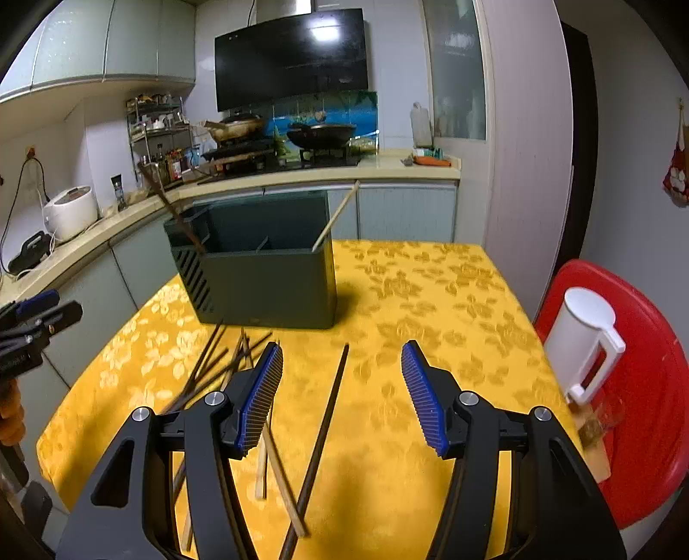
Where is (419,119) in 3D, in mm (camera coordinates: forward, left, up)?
(1135, -397, 838)

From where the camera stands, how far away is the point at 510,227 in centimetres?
67.3

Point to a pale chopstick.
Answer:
(333, 221)

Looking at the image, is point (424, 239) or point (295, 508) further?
point (424, 239)

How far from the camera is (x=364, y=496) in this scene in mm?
159

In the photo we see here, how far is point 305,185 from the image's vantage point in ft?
3.136

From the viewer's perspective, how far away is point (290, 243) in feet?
1.064

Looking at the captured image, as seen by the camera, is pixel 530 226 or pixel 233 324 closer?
pixel 233 324

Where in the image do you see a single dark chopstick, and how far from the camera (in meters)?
[323,431], 0.215 meters

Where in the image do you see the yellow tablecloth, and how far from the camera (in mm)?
(431, 310), 358 mm

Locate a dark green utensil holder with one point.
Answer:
(259, 276)

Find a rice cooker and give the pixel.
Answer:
[71,211]

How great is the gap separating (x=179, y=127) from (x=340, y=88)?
0.969 meters

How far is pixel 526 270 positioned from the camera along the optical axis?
73.6 centimetres

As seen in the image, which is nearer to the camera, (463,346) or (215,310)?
(463,346)

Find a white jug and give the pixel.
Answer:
(581,340)

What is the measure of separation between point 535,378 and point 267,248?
360mm

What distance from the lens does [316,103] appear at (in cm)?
122.7

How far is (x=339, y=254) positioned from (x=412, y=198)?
55.0 cm

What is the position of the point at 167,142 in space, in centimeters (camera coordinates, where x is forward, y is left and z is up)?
(115.0, 103.2, 82.7)

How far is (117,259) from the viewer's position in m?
0.685

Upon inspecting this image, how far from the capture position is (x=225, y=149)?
102.2 centimetres

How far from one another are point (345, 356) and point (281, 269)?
123 millimetres
